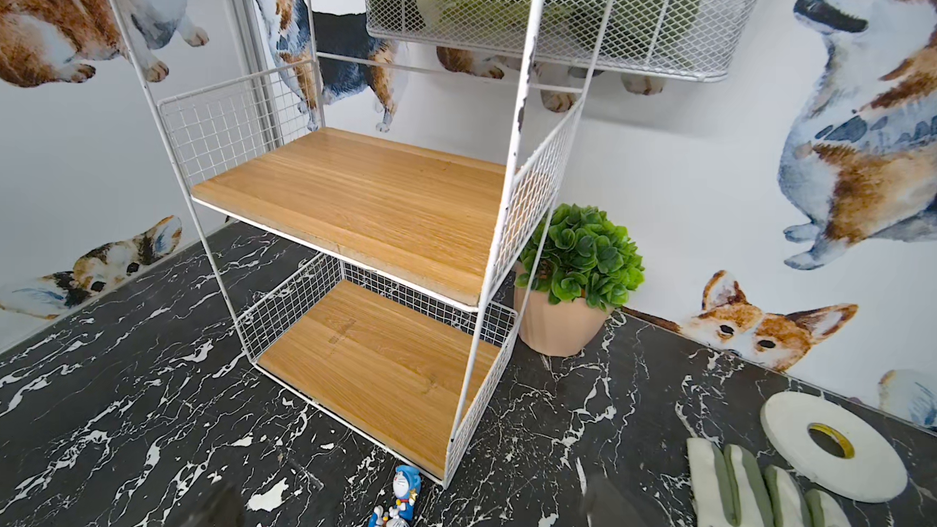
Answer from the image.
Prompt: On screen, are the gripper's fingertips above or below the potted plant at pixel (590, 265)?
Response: The gripper's fingertips appear below the potted plant at pixel (590, 265) in the 2D image.

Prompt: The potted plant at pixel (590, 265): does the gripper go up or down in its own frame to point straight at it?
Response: The gripper should go down.

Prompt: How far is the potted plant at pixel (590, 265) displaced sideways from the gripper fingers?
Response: About 7.4 in to the right, I think.

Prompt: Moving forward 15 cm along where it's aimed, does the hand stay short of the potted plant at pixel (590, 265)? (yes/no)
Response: Yes.

